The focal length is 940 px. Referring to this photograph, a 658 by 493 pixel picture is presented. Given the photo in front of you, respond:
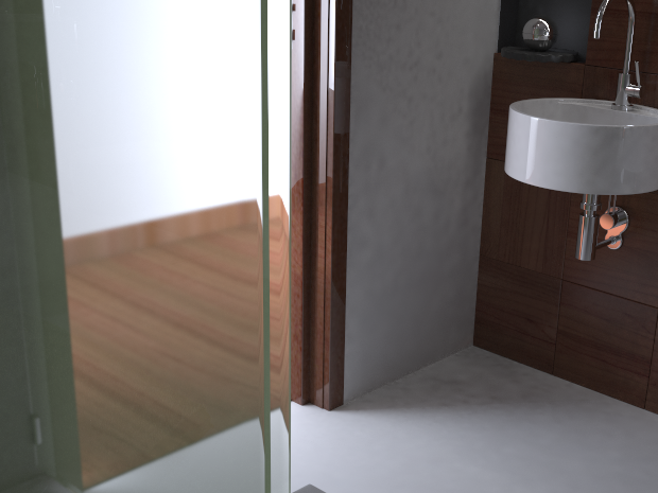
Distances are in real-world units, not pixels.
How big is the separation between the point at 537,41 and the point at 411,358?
101 cm

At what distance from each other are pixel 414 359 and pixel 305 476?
679 millimetres

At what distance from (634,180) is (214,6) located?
1.38 m

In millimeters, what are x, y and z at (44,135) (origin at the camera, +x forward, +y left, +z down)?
(1037, 303, -119)

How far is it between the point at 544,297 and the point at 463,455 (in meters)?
0.65

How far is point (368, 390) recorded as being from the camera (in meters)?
2.75

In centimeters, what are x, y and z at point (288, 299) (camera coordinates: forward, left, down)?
(135, 6, 8)

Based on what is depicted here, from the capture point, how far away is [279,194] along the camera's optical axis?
1.30 m

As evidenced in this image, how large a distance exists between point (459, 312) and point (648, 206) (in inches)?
28.6

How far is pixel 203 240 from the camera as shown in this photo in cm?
122

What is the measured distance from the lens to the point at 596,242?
2497 millimetres

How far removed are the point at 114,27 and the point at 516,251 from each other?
6.58ft

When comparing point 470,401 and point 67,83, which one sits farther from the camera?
point 470,401

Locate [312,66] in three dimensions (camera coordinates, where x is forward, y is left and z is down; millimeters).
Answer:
(2400, 40, -455)

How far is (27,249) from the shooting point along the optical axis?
41.5 inches

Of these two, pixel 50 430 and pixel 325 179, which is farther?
pixel 325 179

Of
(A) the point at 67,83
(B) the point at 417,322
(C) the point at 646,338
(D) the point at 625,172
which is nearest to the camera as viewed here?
(A) the point at 67,83

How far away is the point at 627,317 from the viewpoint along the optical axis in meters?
2.64

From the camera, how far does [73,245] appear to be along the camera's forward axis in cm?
109

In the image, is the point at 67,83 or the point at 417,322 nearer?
the point at 67,83

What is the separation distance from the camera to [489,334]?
3.02m

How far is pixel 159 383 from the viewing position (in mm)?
1227

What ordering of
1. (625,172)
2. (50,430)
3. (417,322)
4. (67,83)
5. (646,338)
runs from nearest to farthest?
(67,83) → (50,430) → (625,172) → (646,338) → (417,322)
